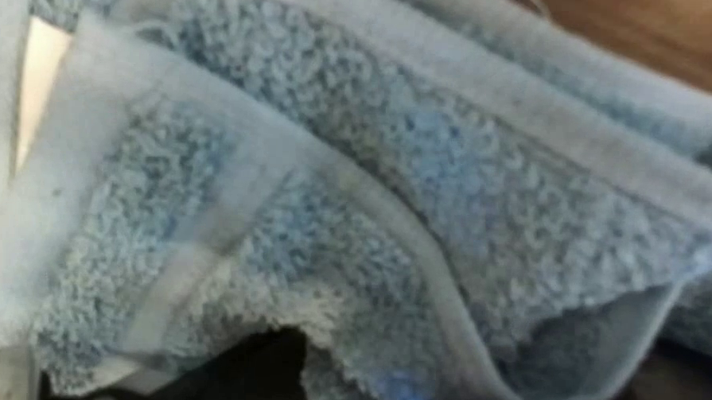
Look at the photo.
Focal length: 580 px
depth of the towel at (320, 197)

115 mm.

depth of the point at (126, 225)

116 mm.

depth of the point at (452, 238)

117 mm.

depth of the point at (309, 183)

115 mm.

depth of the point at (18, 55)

111 mm.

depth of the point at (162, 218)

116 mm.

